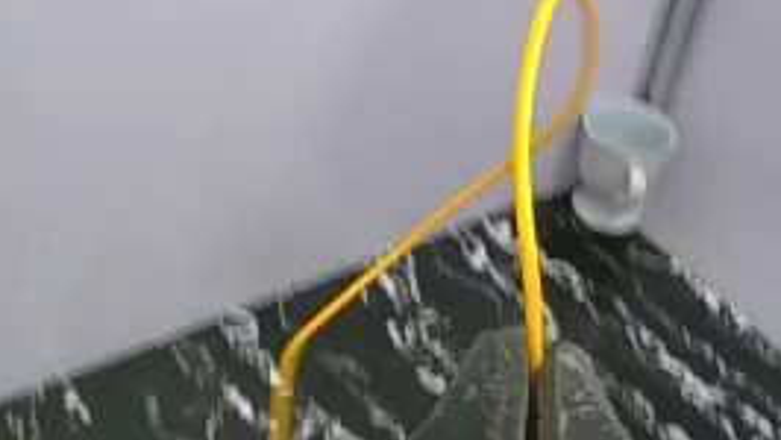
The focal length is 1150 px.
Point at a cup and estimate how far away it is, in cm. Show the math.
Pixel: (626, 142)
Edges: (617, 231), (633, 100)
Apparent size = sqrt((633 - 617)**2 + (231 - 100)**2) = 132 px
Real size ~ 12.1 cm
Depth = focal length * real size / apparent size = 1150 * 12.1 / 132 = 105.4 cm
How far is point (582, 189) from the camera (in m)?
1.064
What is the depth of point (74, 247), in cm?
74.6
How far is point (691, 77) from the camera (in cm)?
104.6
